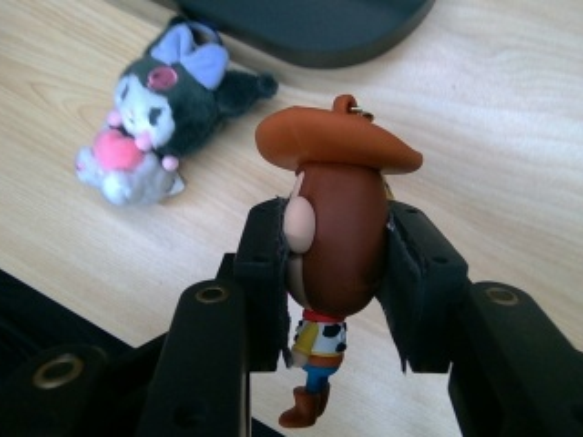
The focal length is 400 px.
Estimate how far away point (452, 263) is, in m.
0.073
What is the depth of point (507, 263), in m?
0.248
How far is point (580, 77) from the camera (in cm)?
24.1
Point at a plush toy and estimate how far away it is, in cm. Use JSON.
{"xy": [179, 95], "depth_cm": 23.0}
